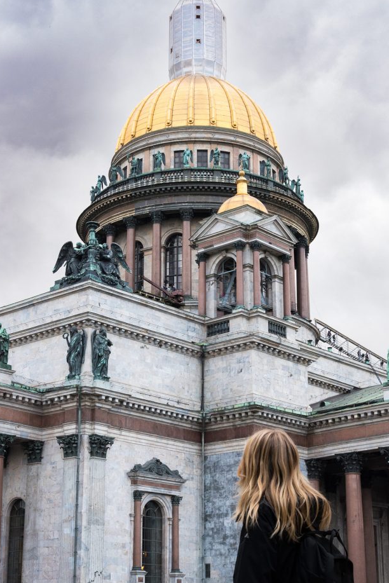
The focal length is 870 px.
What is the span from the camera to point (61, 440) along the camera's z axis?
35439mm

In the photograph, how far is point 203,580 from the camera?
3867 centimetres

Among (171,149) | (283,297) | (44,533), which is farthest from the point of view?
(171,149)

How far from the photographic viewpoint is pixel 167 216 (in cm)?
5543

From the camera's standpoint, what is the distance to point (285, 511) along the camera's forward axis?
5610 mm

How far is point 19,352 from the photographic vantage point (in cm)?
3983

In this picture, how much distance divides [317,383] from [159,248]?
13.5 m

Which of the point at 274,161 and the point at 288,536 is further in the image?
the point at 274,161

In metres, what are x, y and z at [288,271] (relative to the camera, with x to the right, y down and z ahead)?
(5.06, -1.09, 46.84)

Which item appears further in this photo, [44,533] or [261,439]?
[44,533]

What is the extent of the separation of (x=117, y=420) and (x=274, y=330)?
10.0 metres

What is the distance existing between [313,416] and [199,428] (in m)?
5.61

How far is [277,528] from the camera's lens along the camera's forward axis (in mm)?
5545

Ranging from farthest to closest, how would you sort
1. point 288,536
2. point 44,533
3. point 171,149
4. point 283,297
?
point 171,149 > point 283,297 > point 44,533 > point 288,536

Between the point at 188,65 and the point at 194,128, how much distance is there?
8190 millimetres

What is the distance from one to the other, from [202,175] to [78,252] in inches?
678

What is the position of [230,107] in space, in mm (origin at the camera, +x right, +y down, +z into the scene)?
(2429, -12469, 58984)

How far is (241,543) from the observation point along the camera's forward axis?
5621 mm

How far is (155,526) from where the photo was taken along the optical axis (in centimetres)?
3815

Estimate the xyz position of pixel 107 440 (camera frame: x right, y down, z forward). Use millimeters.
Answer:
(-3536, 6087, 35711)

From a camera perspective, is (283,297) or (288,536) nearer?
(288,536)

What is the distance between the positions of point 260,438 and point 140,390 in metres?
33.3

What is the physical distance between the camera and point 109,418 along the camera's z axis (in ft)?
119
